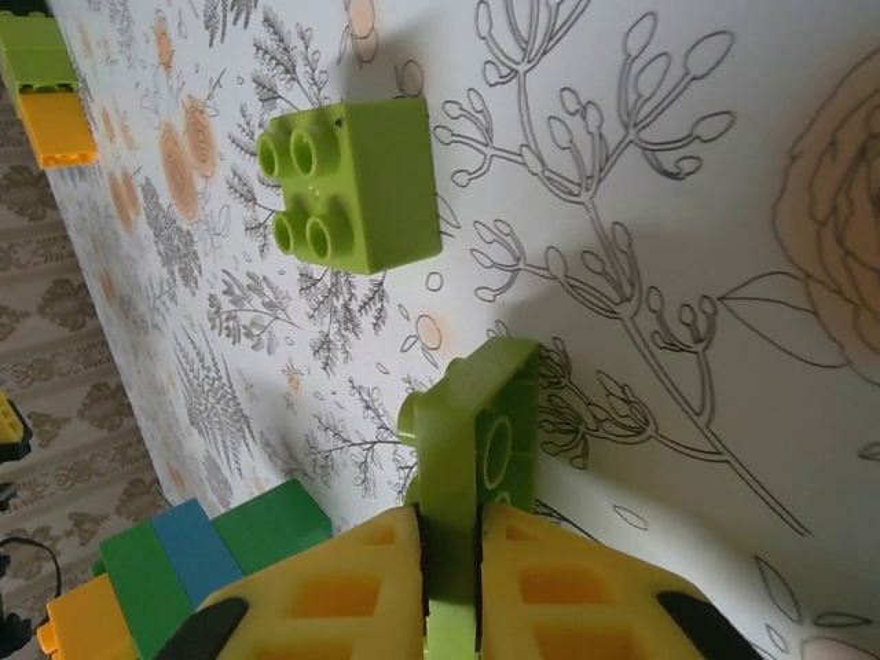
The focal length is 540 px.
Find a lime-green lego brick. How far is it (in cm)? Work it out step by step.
Location: (352, 165)
Edges: (339, 103), (357, 273)
Span in the image = √((357 - 339)² + (273 - 103)²) = 171 px
Physical span ≈ 3.1 cm
Distance = focal length · physical span / span in the image = 540 · 3.1 / 171 = 9.8 cm
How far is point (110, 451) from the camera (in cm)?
70.1
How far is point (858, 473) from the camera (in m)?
0.07
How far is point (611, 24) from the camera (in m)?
0.07
